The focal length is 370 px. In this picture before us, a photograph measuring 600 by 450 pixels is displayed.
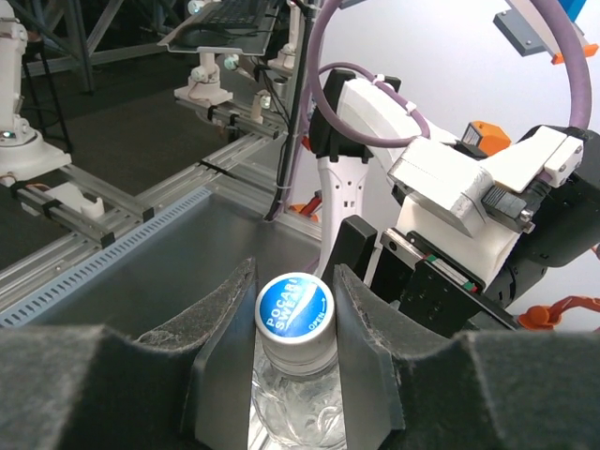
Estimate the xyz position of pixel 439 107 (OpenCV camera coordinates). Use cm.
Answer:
(24.3, -20.6, 65.0)

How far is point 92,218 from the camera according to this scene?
0.780 m

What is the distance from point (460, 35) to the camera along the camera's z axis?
583 mm

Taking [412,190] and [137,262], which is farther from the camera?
[137,262]

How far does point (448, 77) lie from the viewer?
0.619 m

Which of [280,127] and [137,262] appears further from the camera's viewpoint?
[280,127]

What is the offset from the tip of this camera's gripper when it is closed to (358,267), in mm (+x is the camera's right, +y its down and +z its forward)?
(34, 6, 64)

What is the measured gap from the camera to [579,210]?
0.191m

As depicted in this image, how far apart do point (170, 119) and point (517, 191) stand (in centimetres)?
327.6

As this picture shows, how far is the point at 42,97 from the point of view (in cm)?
283.9

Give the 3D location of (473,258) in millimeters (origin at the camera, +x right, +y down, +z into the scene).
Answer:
(85, 17, 181)

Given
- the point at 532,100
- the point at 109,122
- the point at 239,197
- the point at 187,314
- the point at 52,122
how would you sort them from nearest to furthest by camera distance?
the point at 187,314 < the point at 532,100 < the point at 239,197 < the point at 52,122 < the point at 109,122

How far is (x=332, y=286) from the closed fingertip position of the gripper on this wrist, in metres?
0.070

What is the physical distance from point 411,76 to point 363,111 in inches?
11.83

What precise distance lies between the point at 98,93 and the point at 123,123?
0.656 metres

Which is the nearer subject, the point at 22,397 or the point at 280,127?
the point at 22,397

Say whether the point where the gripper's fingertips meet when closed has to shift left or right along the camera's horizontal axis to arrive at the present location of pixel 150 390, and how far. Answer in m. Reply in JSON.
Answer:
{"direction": "left", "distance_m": 0.018}

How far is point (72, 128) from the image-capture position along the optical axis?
2.690m

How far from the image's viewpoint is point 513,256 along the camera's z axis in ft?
0.753

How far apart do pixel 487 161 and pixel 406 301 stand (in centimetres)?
8.9

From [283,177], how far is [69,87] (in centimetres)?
332.3

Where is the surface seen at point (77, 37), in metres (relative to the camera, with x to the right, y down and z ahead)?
(-1.899, -1.578, 3.086)

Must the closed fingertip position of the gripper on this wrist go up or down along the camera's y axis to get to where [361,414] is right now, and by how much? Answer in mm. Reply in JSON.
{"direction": "down", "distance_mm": 24}

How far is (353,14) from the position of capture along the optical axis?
639mm

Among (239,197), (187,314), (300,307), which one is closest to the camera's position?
(187,314)

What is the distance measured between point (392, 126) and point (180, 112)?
3.197 metres

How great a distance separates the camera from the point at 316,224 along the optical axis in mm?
906
